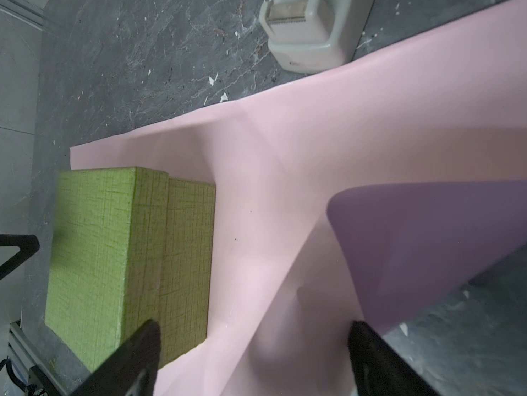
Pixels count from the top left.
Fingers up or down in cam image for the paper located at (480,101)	up
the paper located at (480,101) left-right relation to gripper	right
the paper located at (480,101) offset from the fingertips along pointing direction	6 centimetres
